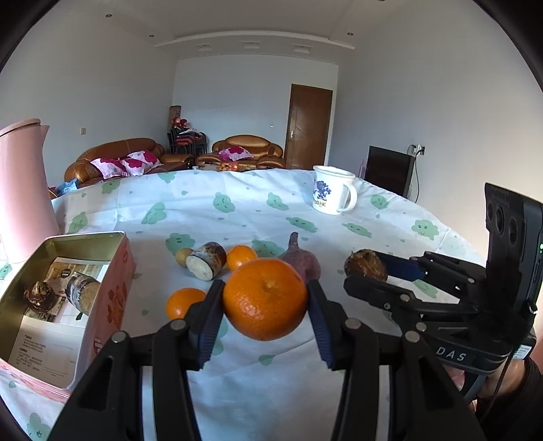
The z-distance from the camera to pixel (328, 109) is 147 in.
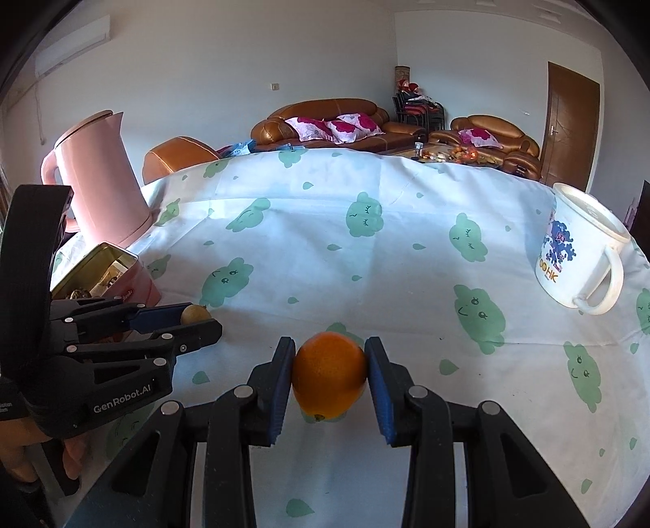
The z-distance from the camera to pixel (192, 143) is 43 in.
